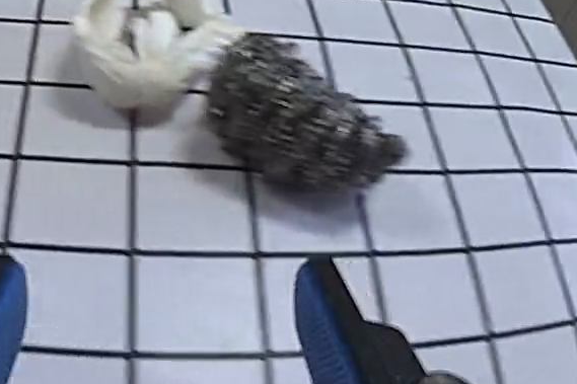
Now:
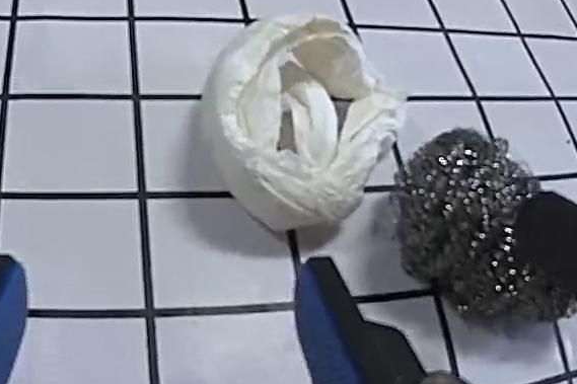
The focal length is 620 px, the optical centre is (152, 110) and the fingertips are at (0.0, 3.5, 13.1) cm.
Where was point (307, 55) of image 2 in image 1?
out of view
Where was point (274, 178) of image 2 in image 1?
[115, 69]
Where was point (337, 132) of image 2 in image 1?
[170, 38]
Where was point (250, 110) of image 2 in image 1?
[101, 19]
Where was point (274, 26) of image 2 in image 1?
out of view
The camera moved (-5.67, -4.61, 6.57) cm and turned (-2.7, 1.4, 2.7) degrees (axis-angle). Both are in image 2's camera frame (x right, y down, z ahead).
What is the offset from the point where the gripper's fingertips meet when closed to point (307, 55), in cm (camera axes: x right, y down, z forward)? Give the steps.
Same point in image 1: out of view, so can't triangulate
Depth by eye ~ 19.5 cm
Right of the camera = (x - centre x) * depth / focal length = (307 - 152) * 19.5 / 620 = 4.9 cm
Down from the camera = (y - centre y) * depth / focal length = (55 - 110) * 19.5 / 620 = -1.7 cm
Offset = (right, down, depth) - fingertips = (4.9, -1.7, 19.5) - (0.0, 3.5, 13.1) = (4.9, -5.2, 6.4) cm
If I closed now, would that point be between the fingertips? no
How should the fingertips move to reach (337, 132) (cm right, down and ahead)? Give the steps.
Same point in image 1: (170, 38)
Lens distortion: small
Corrected for the turn = (170, 38) rotated by (2.7, -1.4, -2.7) degrees = (151, 8)
Parallax in x = 151 - 337 = -186 px
Pixels from centre = 151 - 152 = -1 px
Depth = (focal length * move right - pixels from centre * move ahead) / parallax = (620 * (-5.67) - (-1) * 6.57) / (-186) = (-3515.4 - (-6.57)) / (-186) = -3508.83 / (-186) = 18.9 cm
Right of the camera ~ 5.8 cm
Down from the camera ~ 0.7 cm
Offset = (right, down, depth) - fingertips = (5.8, 0.7, 18.9) - (0.0, 3.5, 13.1) = (5.8, -2.8, 5.8) cm
If I closed now, would that point be between the fingertips? no
